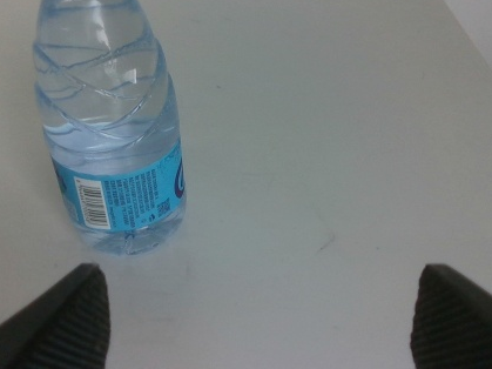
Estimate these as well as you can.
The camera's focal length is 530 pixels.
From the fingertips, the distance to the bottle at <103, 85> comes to 13.7 centimeters.
